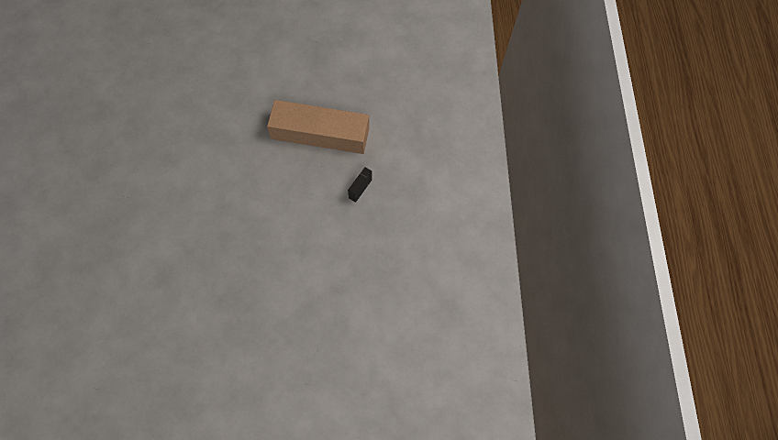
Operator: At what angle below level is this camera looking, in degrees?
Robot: 69
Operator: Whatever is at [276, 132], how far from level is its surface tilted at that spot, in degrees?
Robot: 89
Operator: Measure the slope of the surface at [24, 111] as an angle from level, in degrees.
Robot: 0
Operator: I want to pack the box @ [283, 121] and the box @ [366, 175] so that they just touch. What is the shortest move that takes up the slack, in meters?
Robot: 0.045
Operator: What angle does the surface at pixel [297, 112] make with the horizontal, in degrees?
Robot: 0
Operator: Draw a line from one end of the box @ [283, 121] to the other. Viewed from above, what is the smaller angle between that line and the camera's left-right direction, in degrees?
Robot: 10
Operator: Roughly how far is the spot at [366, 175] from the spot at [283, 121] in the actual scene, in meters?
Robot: 0.188
